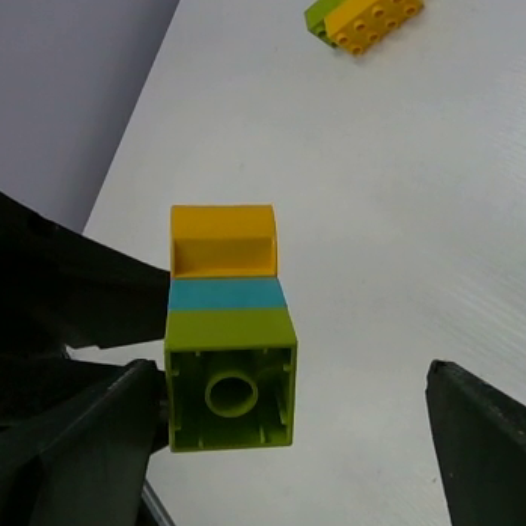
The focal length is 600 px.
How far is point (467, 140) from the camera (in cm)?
37.2
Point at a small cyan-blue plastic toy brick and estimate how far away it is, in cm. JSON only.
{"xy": [220, 293], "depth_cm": 16.6}
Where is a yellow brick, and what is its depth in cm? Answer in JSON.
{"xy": [380, 6], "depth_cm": 40.5}
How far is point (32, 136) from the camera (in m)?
0.650
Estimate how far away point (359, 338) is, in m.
0.405
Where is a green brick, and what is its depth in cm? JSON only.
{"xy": [229, 359], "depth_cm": 14.8}
